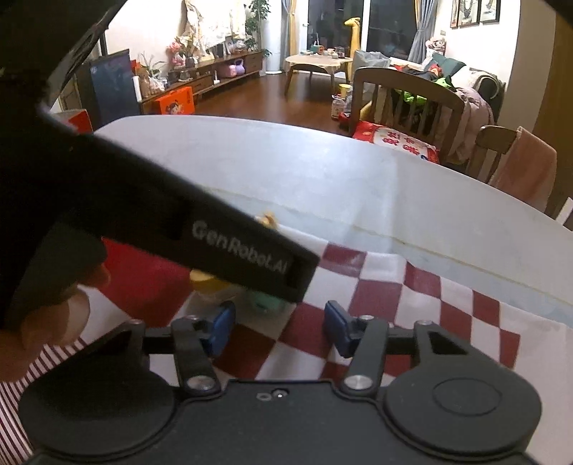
Prompt: Distance of the spot at pixel <241, 96> from the lens (inches)?
Response: It's 115.9 in away.

Prompt: The spot at pixel <330, 377> is how far from the spot at pixel <229, 224> (inches)?
Response: I get 4.4 in.

Prompt: hey which is further back, the spot at pixel <171, 363> or the spot at pixel <229, 224>
Response: The spot at pixel <171, 363> is the farther one.

Prompt: How much distance lies between the spot at pixel <241, 96> and the spot at pixel <421, 236>, point to point (inches)?
Response: Straight line: 131.8 in.

Prompt: Which is the closer of the two, the spot at pixel <330, 377> or the spot at pixel <421, 236>?
Response: It's the spot at pixel <330, 377>.

